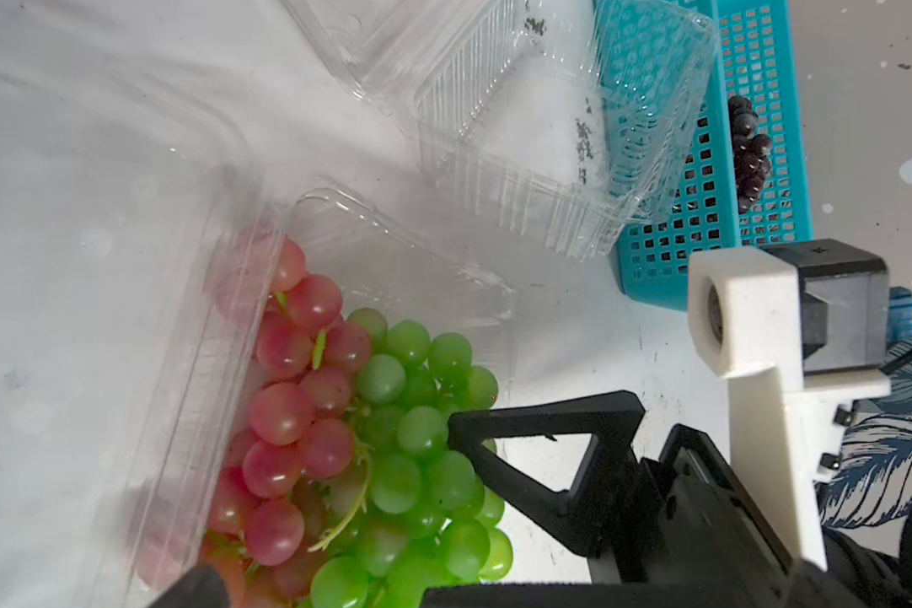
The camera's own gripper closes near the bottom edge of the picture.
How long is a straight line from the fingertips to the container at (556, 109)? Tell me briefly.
That's about 36.1 centimetres.
